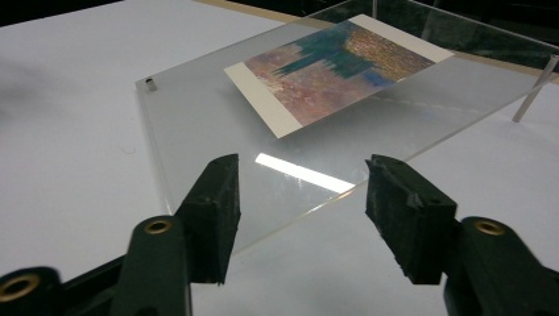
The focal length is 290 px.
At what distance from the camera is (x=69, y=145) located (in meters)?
0.25

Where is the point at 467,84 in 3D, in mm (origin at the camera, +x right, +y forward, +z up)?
(146, 219, 57)

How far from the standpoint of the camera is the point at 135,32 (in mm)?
466

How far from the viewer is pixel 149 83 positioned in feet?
1.06

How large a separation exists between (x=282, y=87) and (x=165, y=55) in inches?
8.96

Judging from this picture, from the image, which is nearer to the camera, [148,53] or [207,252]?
[207,252]

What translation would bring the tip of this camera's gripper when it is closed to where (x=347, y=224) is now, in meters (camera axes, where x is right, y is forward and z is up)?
(0.037, 0.079, -0.036)

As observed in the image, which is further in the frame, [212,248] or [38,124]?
[38,124]

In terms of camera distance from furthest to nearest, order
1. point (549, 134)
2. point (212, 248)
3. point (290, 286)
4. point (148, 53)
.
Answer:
point (148, 53), point (549, 134), point (290, 286), point (212, 248)

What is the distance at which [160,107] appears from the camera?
0.981 feet

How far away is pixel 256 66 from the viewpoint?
298 mm

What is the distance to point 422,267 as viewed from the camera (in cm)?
7.4

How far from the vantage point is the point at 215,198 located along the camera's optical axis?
0.07 m

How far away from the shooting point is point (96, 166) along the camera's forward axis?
0.23m

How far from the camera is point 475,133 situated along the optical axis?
26.9 cm

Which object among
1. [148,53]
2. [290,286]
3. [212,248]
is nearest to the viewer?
[212,248]

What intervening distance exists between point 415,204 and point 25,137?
1.069 feet

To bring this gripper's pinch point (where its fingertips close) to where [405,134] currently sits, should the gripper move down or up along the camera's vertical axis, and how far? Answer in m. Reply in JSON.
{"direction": "up", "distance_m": 0.025}

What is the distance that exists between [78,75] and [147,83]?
103mm

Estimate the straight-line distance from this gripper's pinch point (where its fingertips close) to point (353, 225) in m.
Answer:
0.10

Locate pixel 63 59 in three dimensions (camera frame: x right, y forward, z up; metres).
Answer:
(-0.292, 0.387, 0.135)

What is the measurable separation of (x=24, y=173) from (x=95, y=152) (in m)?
0.05

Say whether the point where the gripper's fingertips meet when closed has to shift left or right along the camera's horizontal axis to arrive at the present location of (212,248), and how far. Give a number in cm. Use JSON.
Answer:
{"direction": "left", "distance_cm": 2.6}

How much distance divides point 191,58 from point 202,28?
0.12 metres

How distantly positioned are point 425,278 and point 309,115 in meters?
0.17

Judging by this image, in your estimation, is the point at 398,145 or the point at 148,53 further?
the point at 148,53

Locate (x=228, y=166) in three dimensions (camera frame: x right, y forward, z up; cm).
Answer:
(-1.6, 9.3, -0.3)
